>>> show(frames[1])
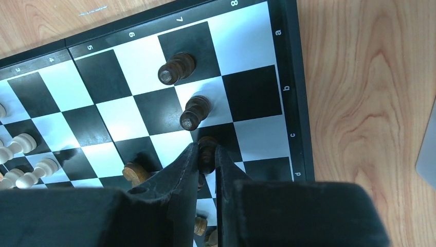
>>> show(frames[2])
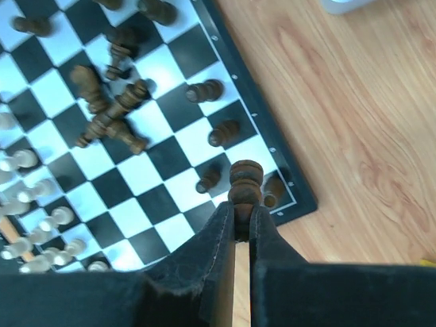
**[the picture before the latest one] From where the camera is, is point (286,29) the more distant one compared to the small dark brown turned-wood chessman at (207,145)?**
No

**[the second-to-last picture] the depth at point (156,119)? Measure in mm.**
155mm

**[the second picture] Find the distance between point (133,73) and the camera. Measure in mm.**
284mm

